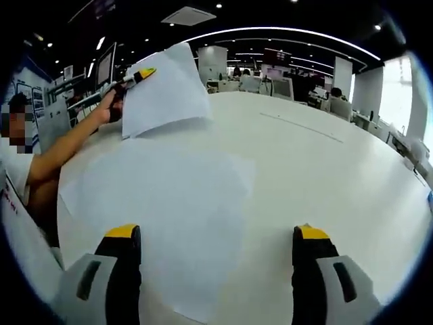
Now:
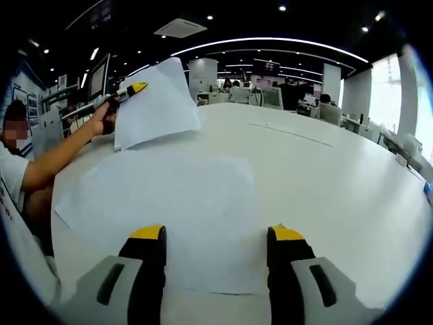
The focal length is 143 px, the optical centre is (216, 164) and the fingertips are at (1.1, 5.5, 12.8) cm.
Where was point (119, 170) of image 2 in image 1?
[126, 160]
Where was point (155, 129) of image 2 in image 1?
[163, 116]
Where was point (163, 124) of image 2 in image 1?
[171, 110]
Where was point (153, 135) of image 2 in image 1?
[162, 123]
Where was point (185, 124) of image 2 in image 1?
[195, 111]
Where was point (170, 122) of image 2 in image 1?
[179, 109]
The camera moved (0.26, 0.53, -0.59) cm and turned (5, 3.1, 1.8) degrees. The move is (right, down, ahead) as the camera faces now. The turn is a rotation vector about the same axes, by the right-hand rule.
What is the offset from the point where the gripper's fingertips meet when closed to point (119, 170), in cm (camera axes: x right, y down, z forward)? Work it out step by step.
In image 1: (126, 160)
Lens distortion: too large to triangulate
Depth by eye ≈ 20.8 cm
Right of the camera ≈ -17.1 cm
Down from the camera ≈ 1.1 cm
Offset = (right, down, depth) - fingertips = (-17.1, 1.1, 20.8) - (1.1, 5.5, 12.8) = (-18.2, -4.4, 8.0) cm
Would the fingertips close on that exact spot? no
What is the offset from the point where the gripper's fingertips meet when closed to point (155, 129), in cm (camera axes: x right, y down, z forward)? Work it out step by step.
In image 1: (163, 116)
Lens distortion: small
Corrected for the turn = (163, 116) rotated by (-5, -3.1, -1.8) degrees = (154, 130)
Parallax in x = 154 - 155 = -1 px, too small to triangulate
Depth by eye ≈ 30.2 cm
Right of the camera ≈ -14.2 cm
Down from the camera ≈ -8.1 cm
Offset = (right, down, depth) - fingertips = (-14.2, -8.1, 30.2) - (1.1, 5.5, 12.8) = (-15.3, -13.6, 17.4) cm
Would the fingertips close on that exact spot? no
